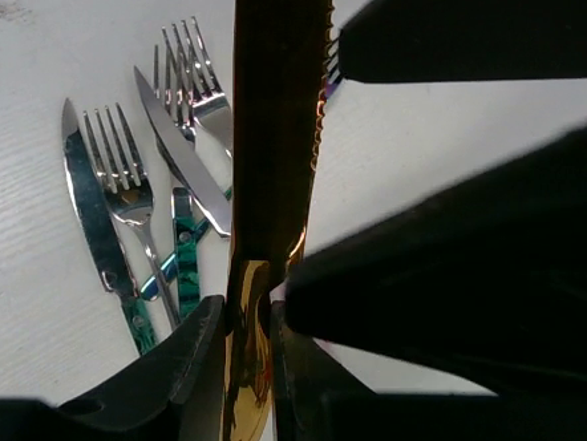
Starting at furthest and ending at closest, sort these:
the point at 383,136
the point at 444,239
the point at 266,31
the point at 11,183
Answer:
the point at 383,136 → the point at 11,183 → the point at 266,31 → the point at 444,239

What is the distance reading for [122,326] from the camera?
0.288m

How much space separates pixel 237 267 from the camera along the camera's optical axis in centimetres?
13.3

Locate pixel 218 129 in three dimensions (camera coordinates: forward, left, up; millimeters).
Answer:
(320, 46, 55)

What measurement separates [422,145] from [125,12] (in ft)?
0.696

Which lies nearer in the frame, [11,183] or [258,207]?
[258,207]

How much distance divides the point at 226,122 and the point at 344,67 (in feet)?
0.643

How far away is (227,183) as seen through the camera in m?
0.319

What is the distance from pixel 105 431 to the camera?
0.041 metres

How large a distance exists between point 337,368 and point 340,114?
0.910ft

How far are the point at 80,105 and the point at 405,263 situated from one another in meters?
0.278

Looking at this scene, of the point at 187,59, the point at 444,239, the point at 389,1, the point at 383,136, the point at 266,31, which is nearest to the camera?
the point at 444,239

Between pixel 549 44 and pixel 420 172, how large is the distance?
9.70 inches

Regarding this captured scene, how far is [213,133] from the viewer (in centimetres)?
31.9

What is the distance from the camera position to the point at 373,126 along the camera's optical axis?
1.177 ft

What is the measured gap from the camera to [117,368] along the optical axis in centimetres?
28.4

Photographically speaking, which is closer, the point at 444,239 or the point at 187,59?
the point at 444,239

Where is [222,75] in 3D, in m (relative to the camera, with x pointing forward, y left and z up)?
(0.327, 0.045, 0.090)

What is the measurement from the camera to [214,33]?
1.080 ft

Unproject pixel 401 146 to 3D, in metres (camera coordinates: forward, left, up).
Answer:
(0.364, -0.074, 0.050)

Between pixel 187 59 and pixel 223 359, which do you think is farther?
pixel 187 59

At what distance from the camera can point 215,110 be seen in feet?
1.052

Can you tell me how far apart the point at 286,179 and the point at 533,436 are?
0.090m
